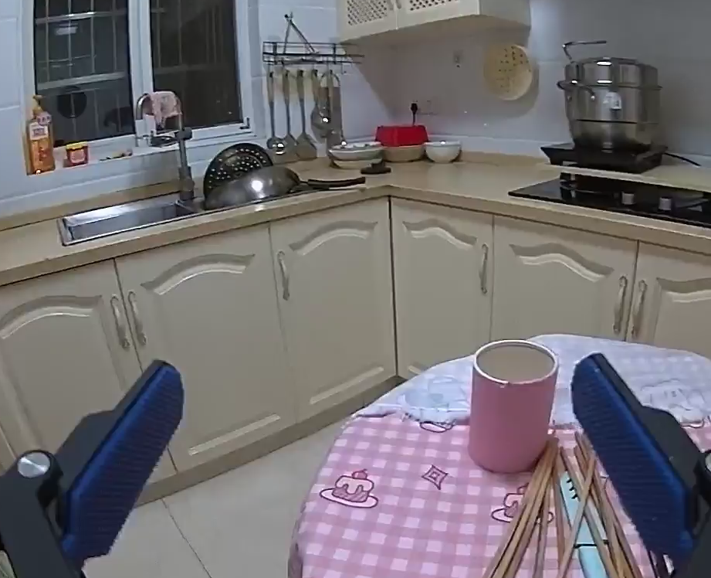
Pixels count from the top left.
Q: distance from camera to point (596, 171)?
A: Roughly 1.05 m.
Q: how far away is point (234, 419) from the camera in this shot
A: Roughly 1.37 m.
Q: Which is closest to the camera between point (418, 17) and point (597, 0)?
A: Point (597, 0).
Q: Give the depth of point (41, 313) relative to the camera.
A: Roughly 0.94 m.
